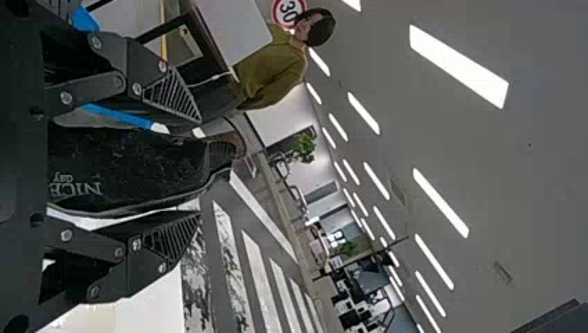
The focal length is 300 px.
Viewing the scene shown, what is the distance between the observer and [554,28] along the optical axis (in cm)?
180.7

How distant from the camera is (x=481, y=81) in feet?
7.980

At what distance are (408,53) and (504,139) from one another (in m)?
1.556

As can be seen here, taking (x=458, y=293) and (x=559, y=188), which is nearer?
(x=559, y=188)

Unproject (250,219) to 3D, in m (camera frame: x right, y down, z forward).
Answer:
(-0.732, 0.830, 4.564)

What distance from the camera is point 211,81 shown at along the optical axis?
4.492ft

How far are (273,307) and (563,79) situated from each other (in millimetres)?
3423

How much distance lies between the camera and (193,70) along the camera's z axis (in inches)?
69.42

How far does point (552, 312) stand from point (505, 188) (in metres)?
1.920

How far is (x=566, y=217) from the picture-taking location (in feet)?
7.679

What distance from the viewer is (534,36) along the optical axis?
6.381ft

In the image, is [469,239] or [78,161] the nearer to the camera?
[78,161]

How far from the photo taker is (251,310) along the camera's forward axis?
2891 mm

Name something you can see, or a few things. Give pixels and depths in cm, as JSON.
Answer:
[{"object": "printed black packet", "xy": [125, 167], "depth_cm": 13.3}]

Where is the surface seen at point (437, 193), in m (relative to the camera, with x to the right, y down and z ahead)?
(2.034, 0.417, 4.400)

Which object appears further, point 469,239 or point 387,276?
point 387,276

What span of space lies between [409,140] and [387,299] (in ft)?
18.151

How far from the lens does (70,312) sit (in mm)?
334
